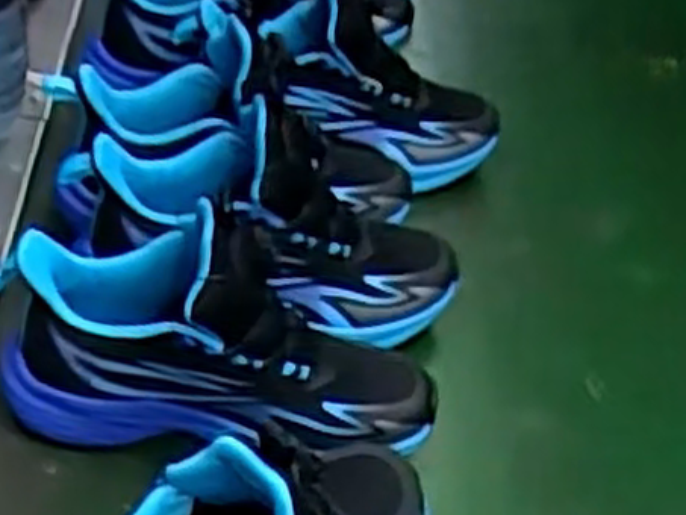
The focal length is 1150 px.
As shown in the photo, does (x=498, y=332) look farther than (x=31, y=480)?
Yes

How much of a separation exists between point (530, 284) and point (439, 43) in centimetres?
29.1

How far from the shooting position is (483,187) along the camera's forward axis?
2.966 feet

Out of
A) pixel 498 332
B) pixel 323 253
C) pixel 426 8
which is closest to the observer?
pixel 323 253

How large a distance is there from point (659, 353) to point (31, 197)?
1.417 ft

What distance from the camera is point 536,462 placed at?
69.6cm

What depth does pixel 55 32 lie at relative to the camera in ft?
3.103

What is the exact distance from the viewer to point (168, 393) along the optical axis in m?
0.606

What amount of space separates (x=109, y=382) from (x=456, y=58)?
0.547 meters

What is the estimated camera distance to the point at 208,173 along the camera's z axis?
27.89 inches

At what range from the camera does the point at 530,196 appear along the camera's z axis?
0.915 meters

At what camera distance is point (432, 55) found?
104.1 centimetres

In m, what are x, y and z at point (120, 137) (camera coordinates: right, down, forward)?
(-0.140, -0.076, 0.718)

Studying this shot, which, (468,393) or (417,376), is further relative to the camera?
(468,393)

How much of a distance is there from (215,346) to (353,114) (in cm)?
31.0

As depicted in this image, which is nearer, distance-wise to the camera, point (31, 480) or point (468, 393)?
point (31, 480)

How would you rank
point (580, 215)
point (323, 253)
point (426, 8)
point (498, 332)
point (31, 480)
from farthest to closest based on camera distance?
point (426, 8) > point (580, 215) > point (498, 332) > point (323, 253) > point (31, 480)

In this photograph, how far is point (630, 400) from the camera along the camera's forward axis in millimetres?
736

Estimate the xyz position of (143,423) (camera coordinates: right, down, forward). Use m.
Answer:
(-0.110, 0.091, 0.619)

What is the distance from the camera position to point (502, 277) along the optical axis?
0.859m

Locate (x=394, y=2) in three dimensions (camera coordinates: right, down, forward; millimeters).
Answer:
(43, -221, 1018)

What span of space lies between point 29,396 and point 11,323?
0.044 m

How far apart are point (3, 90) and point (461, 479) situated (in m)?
0.402
